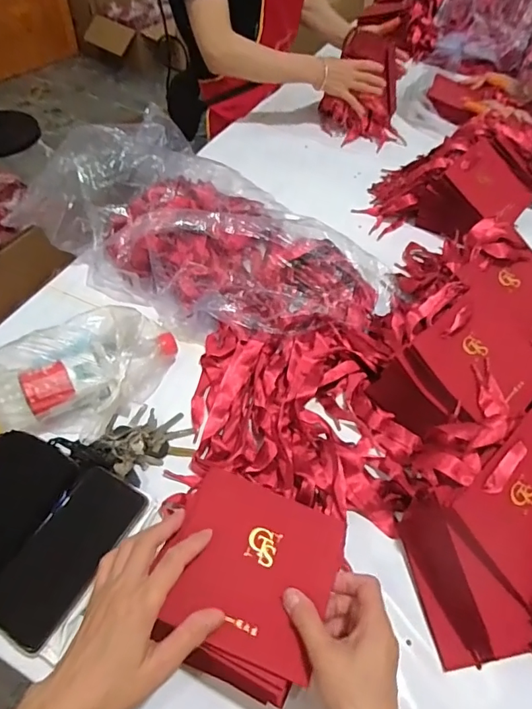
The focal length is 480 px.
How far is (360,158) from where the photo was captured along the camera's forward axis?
96.1 centimetres

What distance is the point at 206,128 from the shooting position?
1.107 metres

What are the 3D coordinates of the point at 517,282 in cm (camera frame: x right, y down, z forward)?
(33.0, -9.4, 62.5)

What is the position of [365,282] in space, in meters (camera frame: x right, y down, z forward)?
(0.144, -0.105, 0.692)

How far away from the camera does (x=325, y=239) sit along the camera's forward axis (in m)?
0.712

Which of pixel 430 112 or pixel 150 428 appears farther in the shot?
pixel 430 112

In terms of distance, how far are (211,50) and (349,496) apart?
2.772 feet

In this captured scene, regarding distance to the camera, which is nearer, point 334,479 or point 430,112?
point 334,479

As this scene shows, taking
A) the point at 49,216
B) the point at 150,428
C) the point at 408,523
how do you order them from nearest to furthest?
the point at 408,523, the point at 150,428, the point at 49,216

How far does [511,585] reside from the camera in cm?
43.4

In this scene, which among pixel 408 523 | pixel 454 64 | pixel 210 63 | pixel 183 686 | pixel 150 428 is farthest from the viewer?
pixel 454 64

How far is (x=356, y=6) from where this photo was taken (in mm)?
1451

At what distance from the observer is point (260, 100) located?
3.561 feet

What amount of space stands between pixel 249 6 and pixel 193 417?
811 mm

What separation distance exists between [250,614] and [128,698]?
0.354 ft

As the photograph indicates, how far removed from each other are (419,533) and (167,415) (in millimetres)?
325

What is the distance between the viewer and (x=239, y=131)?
3.221 ft

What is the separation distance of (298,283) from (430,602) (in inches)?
16.61

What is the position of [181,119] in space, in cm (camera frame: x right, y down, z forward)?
(-20.7, -57.5, 116.6)

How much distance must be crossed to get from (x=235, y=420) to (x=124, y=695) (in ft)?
1.002

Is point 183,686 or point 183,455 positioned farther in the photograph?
point 183,455

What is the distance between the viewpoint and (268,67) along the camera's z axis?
3.068ft

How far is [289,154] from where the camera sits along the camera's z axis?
3.195 feet
